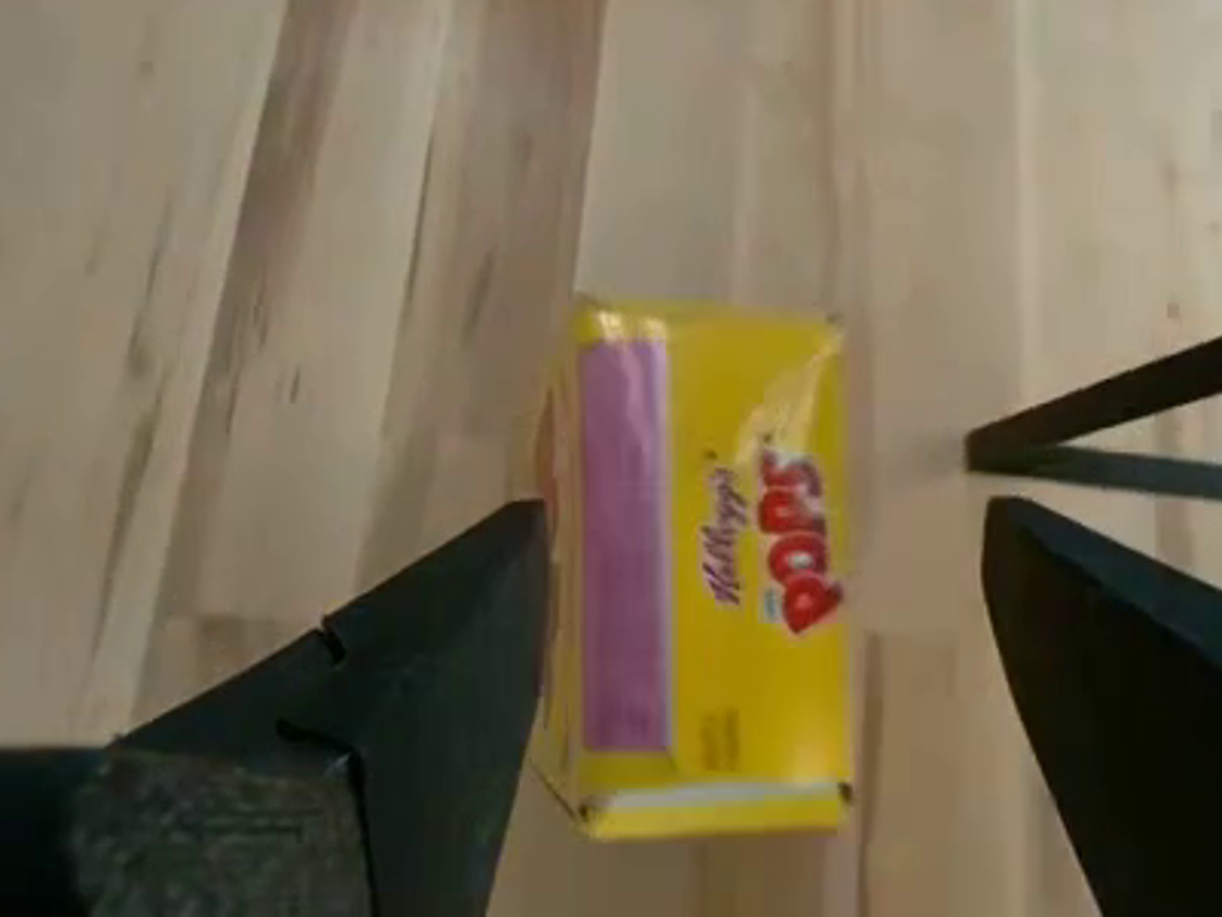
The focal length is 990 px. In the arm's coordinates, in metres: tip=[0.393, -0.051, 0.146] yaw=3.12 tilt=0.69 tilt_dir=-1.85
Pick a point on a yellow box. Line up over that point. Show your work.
Yellow box: at (688, 738)
Spot straight below the gripper: (724, 562)
Error right in the image ≈ -0.005 m
Error up in the image ≈ -0.022 m
Image right, in the arm's axes = (cos(yaw), sin(yaw)) = (cos(3.12), sin(3.12)) = (-1.000, 0.022)
Image up, in the arm's axes = (-sin(yaw), cos(yaw)) = (-0.022, -1.000)
Move = error right × image right + error up × image up = -0.005 × (-1.000, 0.022) + (-0.022) × (-0.022, -1.000) = (0.005, 0.022) m
Goal = tip + move = (0.393, -0.051) + (0.005, 0.022) = (0.398, -0.029) m
Distance to move = √(0.005² + 0.022²) = 0.023 m
Lined up before the move (within 0.02 m)? 0.023 ≥ 0.02, so no
